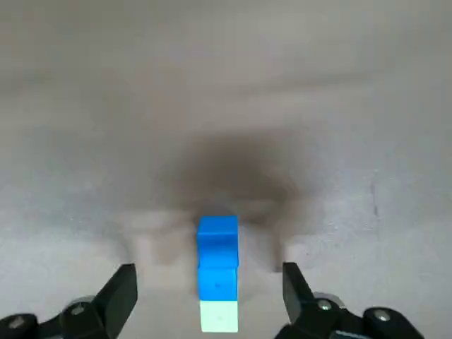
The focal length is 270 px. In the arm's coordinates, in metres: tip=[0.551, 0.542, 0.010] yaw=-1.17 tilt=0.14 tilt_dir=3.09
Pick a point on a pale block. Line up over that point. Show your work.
Pale block: at (218, 316)
Where the gripper would land: (211, 266)
Gap right in the picture ~ 0.005 m
Gap up in the picture ~ -0.013 m
Picture right, in the arm's axes = (cos(yaw), sin(yaw)) = (cos(-1.17), sin(-1.17)) = (0.390, -0.921)
Picture up, in the arm's axes = (-sin(yaw), cos(yaw)) = (0.921, 0.390)
Move = gap right * picture right + gap up * picture up = 0.005 * (0.390, -0.921) + (-0.013) * (0.921, 0.390) = (-0.010, -0.010) m
Goal = tip + move = (0.551, 0.542) + (-0.010, -0.010) = (0.541, 0.532) m
Distance to move = sqrt((-0.010)**2 + (-0.010)**2) = 0.014 m
Lined up before moving (within 0.02 m)? 0.014 < 0.02, so yes
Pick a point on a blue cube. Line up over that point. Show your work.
Blue cube: at (218, 244)
Where the gripper would land: (211, 266)
Gap right in the picture ~ 0.007 m
Gap up in the picture ~ 0.026 m
Picture right, in the arm's axes = (cos(yaw), sin(yaw)) = (cos(-1.17), sin(-1.17)) = (0.390, -0.921)
Picture up, in the arm's axes = (-sin(yaw), cos(yaw)) = (0.921, 0.390)
Move = gap right * picture right + gap up * picture up = 0.007 * (0.390, -0.921) + 0.026 * (0.921, 0.390) = (0.027, 0.004) m
Goal = tip + move = (0.551, 0.542) + (0.027, 0.004) = (0.578, 0.546) m
Distance to move = sqrt(0.027**2 + 0.004**2) = 0.027 m
Lined up before moving (within 0.02 m)? 0.027 >= 0.02, so no
